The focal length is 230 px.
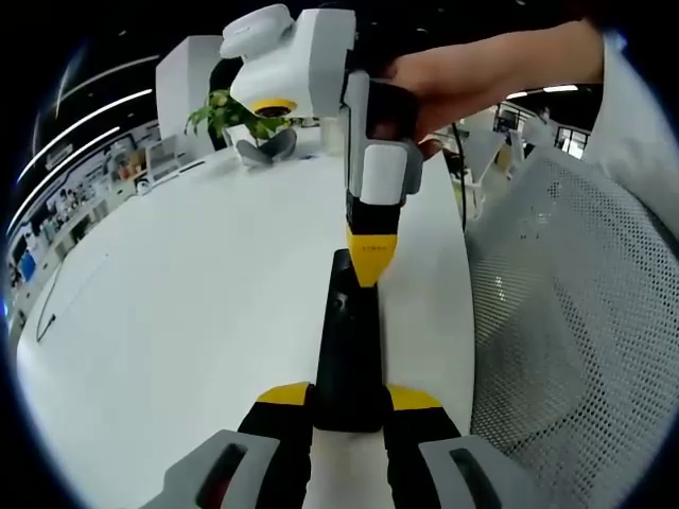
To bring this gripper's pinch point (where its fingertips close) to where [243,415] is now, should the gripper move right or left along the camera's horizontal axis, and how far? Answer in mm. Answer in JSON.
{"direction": "left", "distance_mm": 64}

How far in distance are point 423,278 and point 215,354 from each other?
0.186 metres

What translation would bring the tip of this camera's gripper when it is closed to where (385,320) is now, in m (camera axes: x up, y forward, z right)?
(0.015, 0.040, 0.028)

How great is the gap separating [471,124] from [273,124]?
5.856 metres

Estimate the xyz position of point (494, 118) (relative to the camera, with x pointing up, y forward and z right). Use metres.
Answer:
(3.690, 3.513, 3.388)

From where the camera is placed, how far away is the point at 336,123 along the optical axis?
475 mm

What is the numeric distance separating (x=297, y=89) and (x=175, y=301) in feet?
0.692

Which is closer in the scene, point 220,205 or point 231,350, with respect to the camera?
point 231,350

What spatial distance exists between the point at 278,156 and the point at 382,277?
19.96 inches

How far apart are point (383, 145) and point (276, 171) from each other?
1.504 ft

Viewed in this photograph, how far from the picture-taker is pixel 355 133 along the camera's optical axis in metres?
0.084

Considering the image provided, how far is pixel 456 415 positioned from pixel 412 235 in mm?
194

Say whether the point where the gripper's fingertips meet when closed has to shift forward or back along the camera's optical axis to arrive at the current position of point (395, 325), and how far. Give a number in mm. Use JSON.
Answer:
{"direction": "forward", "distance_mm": 37}

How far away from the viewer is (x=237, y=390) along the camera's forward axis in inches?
4.69

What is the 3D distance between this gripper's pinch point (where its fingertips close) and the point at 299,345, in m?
0.041

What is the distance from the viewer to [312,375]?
132mm

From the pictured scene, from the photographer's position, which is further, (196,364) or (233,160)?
(233,160)

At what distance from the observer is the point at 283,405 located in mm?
81

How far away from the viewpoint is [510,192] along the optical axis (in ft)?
0.593

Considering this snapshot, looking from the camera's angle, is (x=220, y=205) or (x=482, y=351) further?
(x=220, y=205)

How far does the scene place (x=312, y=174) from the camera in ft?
1.395

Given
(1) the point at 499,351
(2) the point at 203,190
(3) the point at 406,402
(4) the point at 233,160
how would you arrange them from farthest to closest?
(4) the point at 233,160 → (2) the point at 203,190 → (1) the point at 499,351 → (3) the point at 406,402

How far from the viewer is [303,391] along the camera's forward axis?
9.3 cm

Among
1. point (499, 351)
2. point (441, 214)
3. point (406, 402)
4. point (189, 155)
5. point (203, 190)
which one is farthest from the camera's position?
point (189, 155)

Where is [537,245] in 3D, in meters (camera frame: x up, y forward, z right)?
(0.022, 0.129, 0.144)

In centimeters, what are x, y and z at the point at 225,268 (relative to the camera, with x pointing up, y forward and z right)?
(0.6, 20.8, -13.2)

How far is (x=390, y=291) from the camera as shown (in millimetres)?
187
